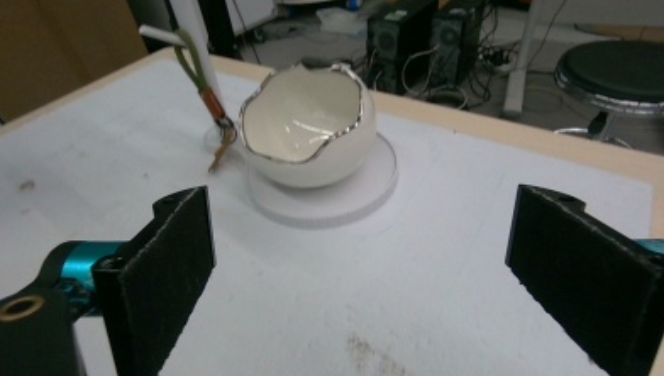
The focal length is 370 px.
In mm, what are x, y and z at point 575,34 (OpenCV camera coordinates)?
(1390, -878, 2140)

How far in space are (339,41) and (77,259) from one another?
2.522m

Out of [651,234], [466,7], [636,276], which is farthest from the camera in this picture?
[466,7]

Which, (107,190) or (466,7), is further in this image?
(466,7)

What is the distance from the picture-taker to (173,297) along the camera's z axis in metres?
0.076

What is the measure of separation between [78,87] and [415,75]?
65.28 inches

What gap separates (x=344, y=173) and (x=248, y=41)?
2473mm

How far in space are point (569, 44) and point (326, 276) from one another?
232.0 cm

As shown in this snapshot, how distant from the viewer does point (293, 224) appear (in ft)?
1.162

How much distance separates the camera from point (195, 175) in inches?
17.00

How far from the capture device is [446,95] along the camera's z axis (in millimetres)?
1706

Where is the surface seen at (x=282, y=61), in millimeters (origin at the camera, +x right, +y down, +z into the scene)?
(-306, -769, 2241)

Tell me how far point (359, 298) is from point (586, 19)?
1.971 metres

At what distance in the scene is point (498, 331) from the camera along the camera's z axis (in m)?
0.265

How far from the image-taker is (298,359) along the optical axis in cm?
26.1

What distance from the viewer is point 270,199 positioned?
0.370m

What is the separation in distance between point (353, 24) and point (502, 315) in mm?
2628

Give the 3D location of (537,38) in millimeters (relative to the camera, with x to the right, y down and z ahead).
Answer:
(1144, -834, 2076)

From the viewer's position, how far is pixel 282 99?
38.6 cm

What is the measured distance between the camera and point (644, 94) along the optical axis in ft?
2.664

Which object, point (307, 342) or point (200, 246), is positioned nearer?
point (200, 246)

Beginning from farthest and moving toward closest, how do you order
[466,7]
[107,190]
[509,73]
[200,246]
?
[509,73] > [466,7] > [107,190] > [200,246]

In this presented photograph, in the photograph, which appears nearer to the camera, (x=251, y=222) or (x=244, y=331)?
(x=244, y=331)
